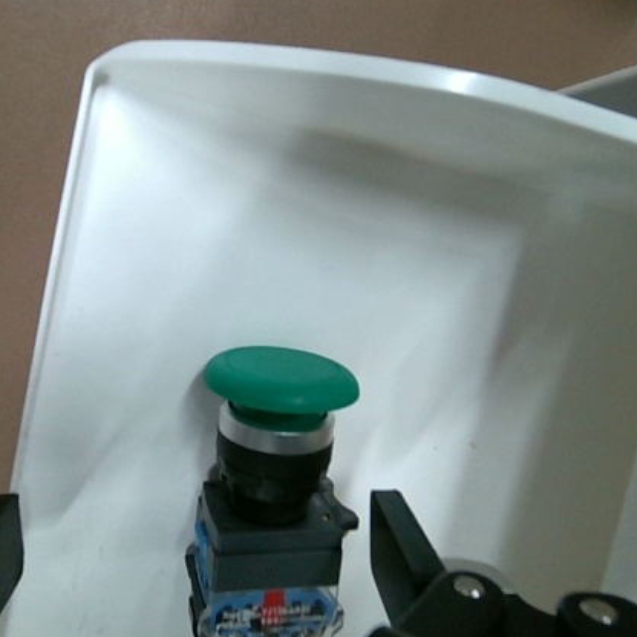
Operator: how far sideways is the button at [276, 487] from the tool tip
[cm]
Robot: 2.0 cm right
